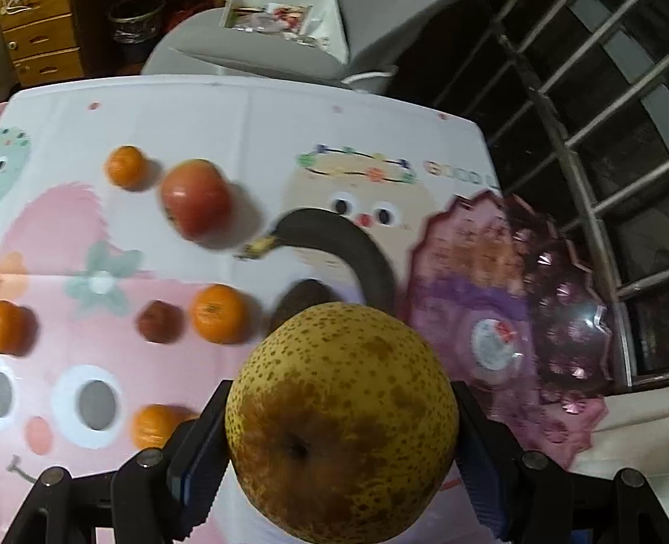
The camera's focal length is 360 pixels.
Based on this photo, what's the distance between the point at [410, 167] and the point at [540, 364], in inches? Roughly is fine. 11 in
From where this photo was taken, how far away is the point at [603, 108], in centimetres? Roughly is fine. 37 cm
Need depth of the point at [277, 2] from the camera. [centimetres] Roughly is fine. 69 cm
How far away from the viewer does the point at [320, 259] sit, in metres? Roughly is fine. 0.33 m
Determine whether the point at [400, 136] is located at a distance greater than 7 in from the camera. yes
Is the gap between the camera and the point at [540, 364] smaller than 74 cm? yes
